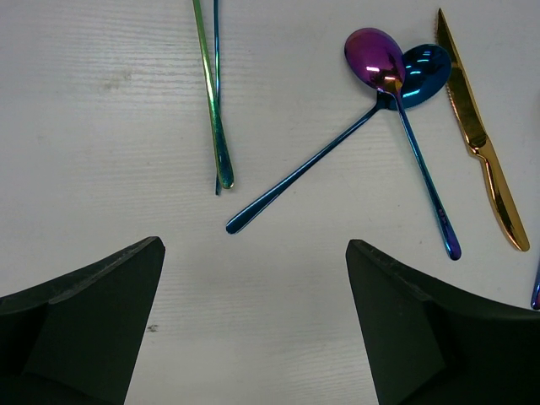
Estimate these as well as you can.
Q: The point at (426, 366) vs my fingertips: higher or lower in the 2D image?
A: lower
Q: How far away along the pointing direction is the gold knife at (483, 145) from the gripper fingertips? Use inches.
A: 5
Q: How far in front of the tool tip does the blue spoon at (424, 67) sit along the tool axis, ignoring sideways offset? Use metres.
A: 0.15
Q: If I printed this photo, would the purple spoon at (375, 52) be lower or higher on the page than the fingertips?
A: higher
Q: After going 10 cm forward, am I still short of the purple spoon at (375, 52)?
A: yes
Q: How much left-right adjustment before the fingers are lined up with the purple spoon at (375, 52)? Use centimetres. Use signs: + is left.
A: -8
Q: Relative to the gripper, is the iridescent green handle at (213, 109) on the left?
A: yes
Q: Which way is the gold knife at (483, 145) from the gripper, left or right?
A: right
